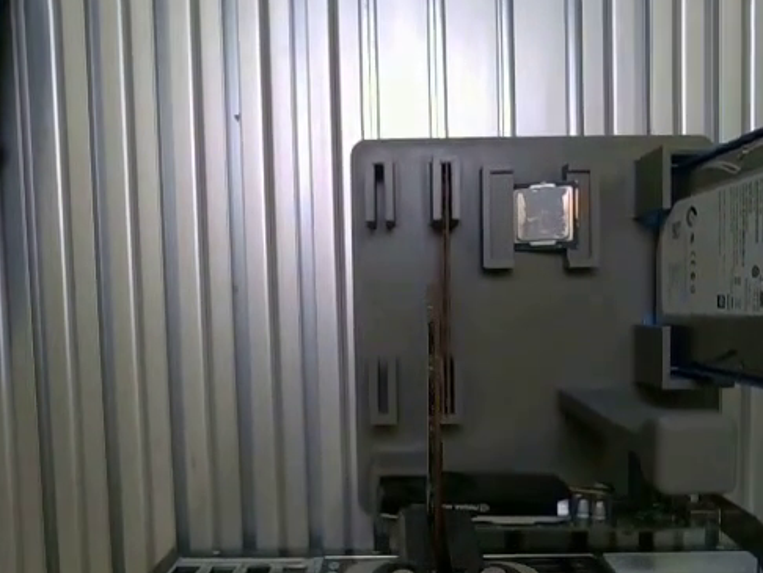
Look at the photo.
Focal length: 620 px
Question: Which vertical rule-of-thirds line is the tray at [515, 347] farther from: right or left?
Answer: Left

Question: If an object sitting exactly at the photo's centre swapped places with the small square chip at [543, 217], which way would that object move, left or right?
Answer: Right

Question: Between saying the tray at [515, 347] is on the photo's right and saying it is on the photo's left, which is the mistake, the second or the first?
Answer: The second

